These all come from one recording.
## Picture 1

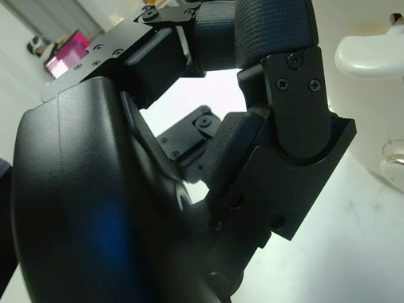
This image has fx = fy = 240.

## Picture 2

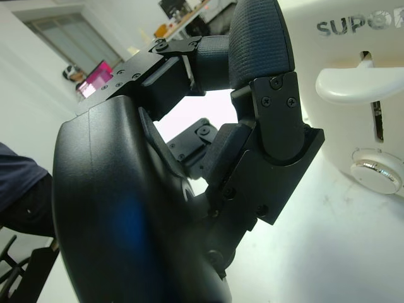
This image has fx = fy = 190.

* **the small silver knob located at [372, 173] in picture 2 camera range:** 120 mm
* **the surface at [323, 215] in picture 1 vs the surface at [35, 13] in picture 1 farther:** the surface at [35, 13] in picture 1
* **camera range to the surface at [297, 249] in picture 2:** 161 mm
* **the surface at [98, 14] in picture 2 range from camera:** 2796 mm
